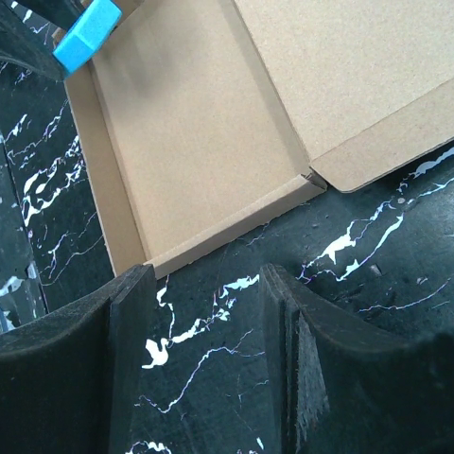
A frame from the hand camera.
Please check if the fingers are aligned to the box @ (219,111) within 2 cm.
yes
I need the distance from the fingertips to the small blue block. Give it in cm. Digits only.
13.8
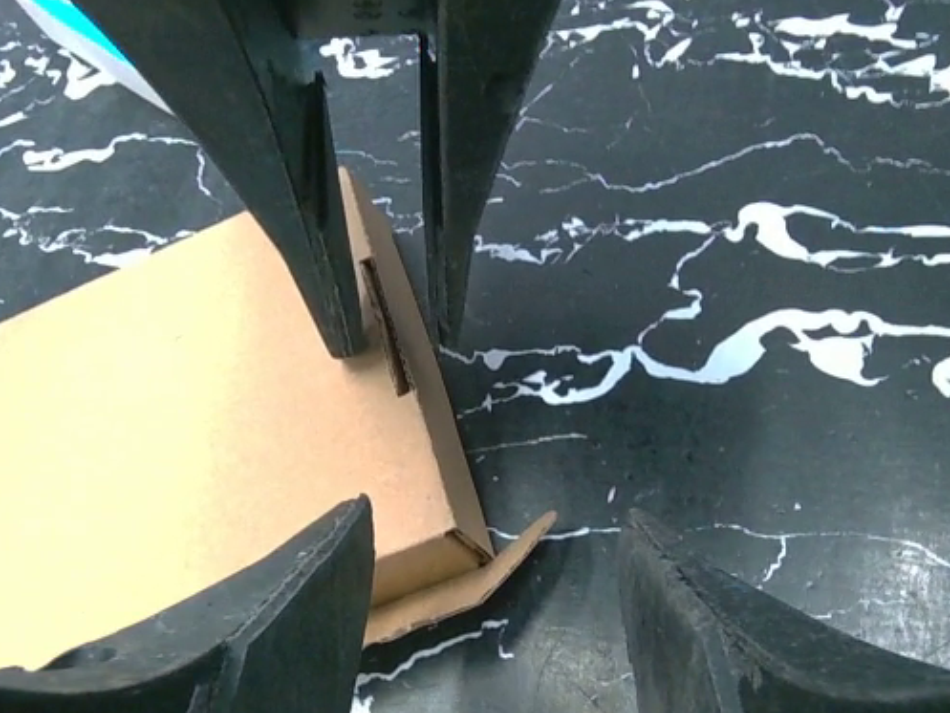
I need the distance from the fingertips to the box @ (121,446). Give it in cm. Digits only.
11.9
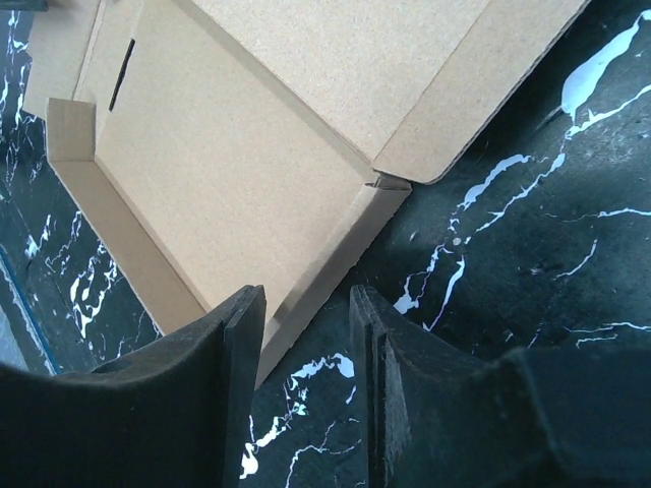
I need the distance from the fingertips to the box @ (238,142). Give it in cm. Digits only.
9.2
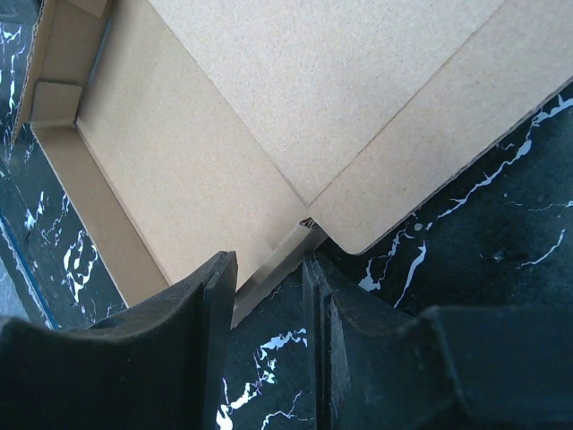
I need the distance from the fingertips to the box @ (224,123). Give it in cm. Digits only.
7.3
